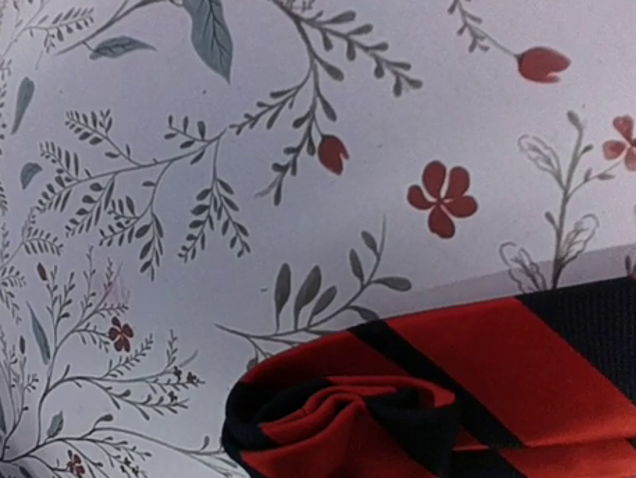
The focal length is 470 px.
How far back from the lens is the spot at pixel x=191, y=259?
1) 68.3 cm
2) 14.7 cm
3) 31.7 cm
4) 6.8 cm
2
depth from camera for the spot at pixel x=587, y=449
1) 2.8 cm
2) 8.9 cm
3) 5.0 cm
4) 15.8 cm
2
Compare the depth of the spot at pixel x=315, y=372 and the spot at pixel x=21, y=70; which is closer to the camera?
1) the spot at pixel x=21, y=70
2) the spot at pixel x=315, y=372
2
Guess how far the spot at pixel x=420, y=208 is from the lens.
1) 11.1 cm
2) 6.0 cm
1
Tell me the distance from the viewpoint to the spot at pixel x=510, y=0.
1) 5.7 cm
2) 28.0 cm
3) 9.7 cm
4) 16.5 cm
3
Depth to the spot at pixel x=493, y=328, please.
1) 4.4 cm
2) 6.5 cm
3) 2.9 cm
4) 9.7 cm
4
